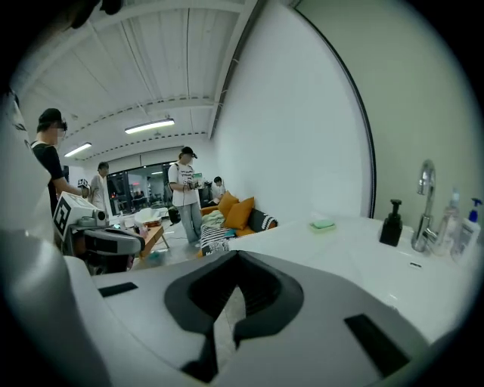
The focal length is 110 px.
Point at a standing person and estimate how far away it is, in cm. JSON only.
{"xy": [185, 193], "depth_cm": 168.7}
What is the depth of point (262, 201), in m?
1.16
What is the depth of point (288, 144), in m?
0.68
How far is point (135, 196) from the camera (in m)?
3.54
